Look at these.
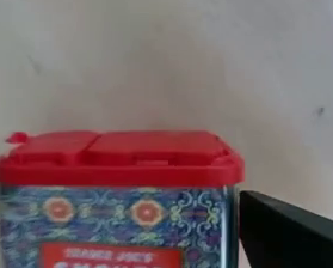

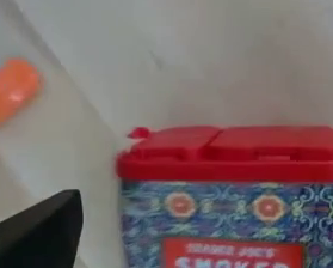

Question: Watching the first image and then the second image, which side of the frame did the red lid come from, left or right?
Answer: Left.

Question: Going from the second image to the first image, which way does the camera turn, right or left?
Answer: Right.

